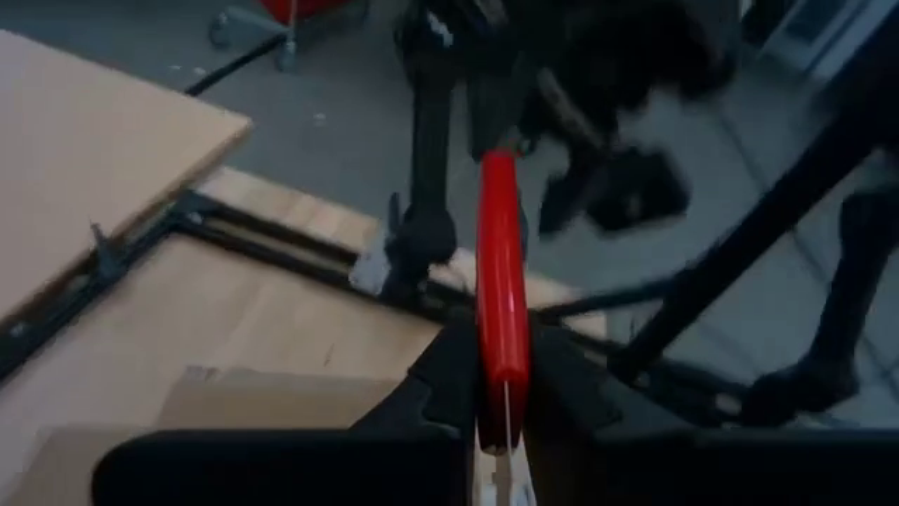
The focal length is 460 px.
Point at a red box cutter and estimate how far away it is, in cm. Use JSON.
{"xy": [503, 331], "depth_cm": 9.1}
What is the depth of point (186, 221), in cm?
68.9
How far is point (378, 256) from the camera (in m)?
0.711
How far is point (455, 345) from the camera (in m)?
0.087
